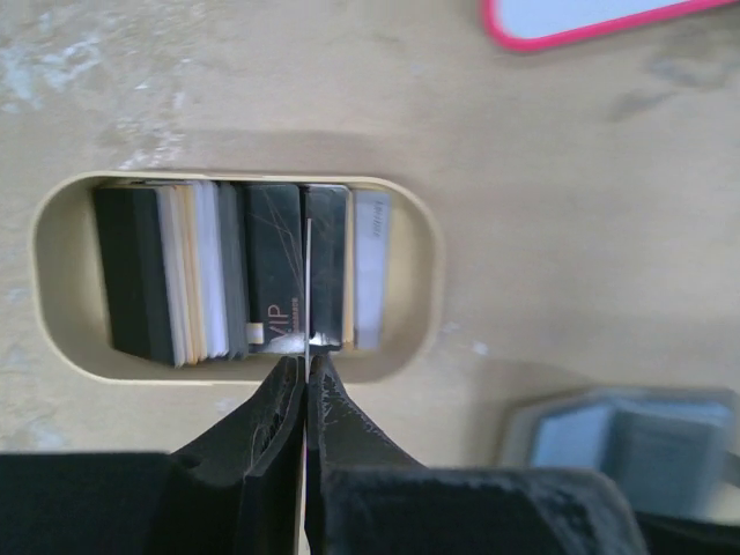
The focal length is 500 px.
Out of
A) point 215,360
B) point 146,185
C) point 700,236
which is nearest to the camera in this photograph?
point 146,185

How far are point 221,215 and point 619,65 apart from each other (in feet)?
0.707

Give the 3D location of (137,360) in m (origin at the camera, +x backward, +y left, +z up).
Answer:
(-0.250, 0.122, -0.043)

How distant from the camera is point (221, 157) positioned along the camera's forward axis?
253mm

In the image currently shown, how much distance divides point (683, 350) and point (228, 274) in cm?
26.5

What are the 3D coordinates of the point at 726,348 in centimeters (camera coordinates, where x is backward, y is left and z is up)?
(-30.5, -21.0, -4.2)

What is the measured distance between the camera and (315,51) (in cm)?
24.6

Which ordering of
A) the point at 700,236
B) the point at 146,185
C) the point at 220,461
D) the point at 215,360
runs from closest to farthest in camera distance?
the point at 220,461 < the point at 146,185 < the point at 215,360 < the point at 700,236

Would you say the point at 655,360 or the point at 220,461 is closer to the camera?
the point at 220,461

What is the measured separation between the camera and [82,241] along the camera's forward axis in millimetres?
241

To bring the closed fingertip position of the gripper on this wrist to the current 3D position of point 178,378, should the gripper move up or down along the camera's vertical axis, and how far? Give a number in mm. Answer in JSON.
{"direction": "down", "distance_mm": 26}

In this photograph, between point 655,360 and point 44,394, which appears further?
point 655,360

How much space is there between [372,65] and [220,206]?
0.104m

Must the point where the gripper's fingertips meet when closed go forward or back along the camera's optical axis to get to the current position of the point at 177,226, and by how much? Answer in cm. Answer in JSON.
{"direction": "forward", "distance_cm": 8.5}

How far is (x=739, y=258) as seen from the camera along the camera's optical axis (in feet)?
0.961

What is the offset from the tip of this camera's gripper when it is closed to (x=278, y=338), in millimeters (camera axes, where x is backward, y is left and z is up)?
(-115, 31, -6)

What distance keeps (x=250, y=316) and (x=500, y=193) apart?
148mm

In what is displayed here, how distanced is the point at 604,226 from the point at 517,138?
7.0 cm

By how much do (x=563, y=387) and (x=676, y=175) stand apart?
13.3 centimetres

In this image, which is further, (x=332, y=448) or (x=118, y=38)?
(x=118, y=38)

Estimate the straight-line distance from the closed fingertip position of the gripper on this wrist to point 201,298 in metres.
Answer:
0.117

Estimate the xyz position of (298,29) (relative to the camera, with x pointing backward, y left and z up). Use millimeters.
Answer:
(-243, 35, 122)

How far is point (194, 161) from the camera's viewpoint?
0.252 meters

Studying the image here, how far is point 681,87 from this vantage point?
26.8cm

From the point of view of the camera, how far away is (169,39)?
0.238 meters

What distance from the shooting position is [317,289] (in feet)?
0.847

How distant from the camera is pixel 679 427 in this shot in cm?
30.3
